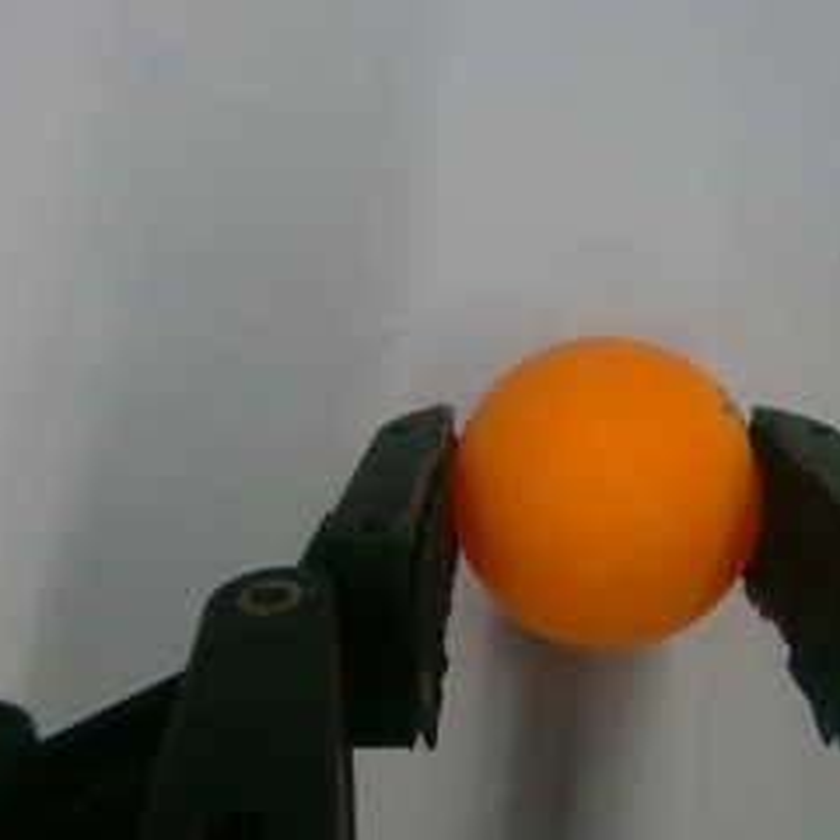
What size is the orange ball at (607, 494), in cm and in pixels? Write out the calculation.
Real size ≈ 3.4 cm
Opposite edges: (607, 337), (607, 645)
Size in pixels = 645 - 337 = 308 px
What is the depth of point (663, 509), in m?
0.076
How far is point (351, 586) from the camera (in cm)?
6.9
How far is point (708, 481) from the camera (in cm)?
7.8
